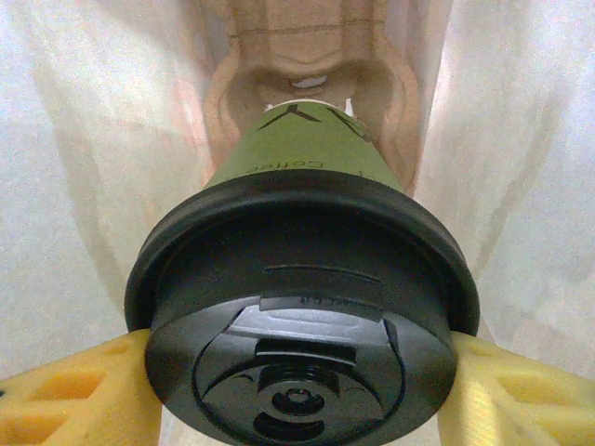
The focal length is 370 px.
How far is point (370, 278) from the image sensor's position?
6.8 centimetres

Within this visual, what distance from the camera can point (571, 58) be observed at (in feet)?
0.66

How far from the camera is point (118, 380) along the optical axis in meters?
0.07

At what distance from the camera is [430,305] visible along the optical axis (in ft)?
0.24

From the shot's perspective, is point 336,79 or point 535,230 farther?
point 535,230

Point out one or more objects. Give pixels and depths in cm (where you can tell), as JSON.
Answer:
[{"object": "paper bag", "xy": [83, 139]}, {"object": "takeout coffee", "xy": [301, 317], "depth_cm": 6.5}, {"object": "brown cardboard carrier", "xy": [306, 56], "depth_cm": 17.1}]

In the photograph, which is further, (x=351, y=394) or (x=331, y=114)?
(x=331, y=114)

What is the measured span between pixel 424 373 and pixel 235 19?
0.16 metres

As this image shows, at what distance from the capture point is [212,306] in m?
0.06

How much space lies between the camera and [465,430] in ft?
0.24

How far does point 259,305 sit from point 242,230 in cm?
1.8

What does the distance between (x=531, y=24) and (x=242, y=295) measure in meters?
0.22

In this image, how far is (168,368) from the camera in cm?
7.6

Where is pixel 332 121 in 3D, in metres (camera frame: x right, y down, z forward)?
(0.012, -0.035, 0.124)

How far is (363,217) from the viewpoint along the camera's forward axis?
7.4cm

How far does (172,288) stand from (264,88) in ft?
0.45

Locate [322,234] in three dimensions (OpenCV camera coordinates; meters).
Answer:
(0.005, 0.002, 0.072)

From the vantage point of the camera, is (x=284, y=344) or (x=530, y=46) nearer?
(x=284, y=344)
